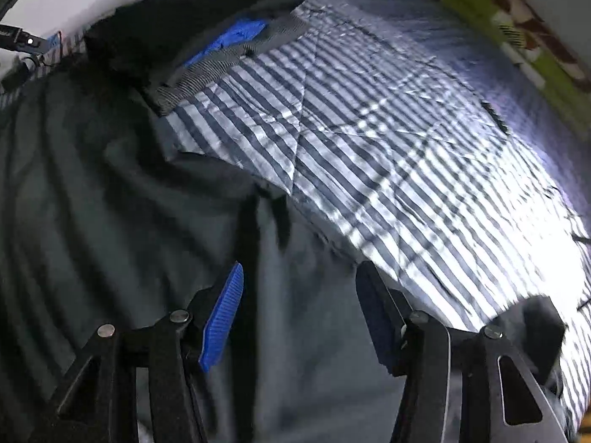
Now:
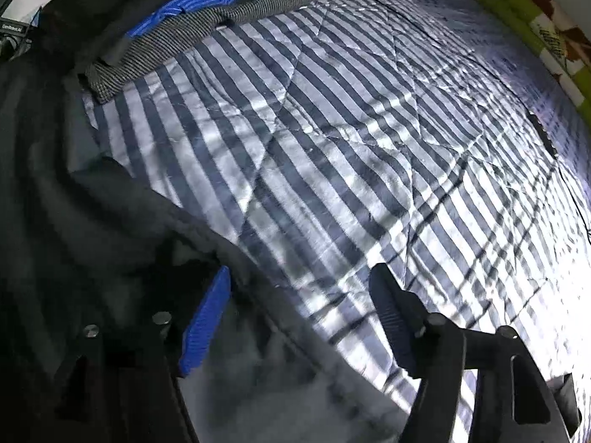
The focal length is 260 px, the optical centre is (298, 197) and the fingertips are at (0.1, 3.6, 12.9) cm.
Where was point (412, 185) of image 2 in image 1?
[391, 158]
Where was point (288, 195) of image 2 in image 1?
[316, 167]
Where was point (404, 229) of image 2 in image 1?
[390, 184]
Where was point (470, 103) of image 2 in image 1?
[430, 101]
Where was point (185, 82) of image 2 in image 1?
[229, 99]
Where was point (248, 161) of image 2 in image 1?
[288, 150]
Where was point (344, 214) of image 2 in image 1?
[352, 177]
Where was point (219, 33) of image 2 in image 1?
[242, 61]
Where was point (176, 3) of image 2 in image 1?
[220, 40]
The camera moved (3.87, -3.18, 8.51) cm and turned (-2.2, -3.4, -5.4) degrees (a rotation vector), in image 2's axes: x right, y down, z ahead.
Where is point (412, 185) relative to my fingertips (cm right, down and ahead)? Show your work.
Match in image 1: (391, 158)
Lens distortion: too large to triangulate
Depth ~ 15.6 cm
Right of the camera ~ 7.4 cm
Down from the camera ~ -0.8 cm
From the fingertips = (right, down, depth) - fingertips = (7.4, -0.8, 15.6) - (0.1, 3.6, 12.9) = (7.3, -4.4, 2.7) cm
If I closed now, would that point be between the fingertips? no
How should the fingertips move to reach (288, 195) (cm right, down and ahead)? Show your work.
Match in image 1: (316, 167)
Lens distortion: small
With the camera's turn undone = (316, 167) rotated by (2.2, 3.4, 5.4) degrees = (335, 159)
Disparity in x = 335 - 288 = 47 px
Pixels from centre = 335 - 298 = 37 px
Depth = (focal length * move right - pixels from centre * move ahead) / disparity = (260 * 3.87 - 37 * 8.51) / 47 = (1006.2 - 314.87) / 47 = 691.33 / 47 = 14.7 cm
Right of the camera = (x - centre x) * depth / focal length = (288 - 298) * 14.7 / 260 = -0.6 cm
Down from the camera = (y - centre y) * depth / focal length = (195 - 197) * 14.7 / 260 = -0.1 cm
From the fingertips = (right, down, depth) - fingertips = (-0.6, -0.1, 14.7) - (0.1, 3.6, 12.9) = (-0.7, -3.7, 1.8) cm
If I closed now, would that point be between the fingertips? no
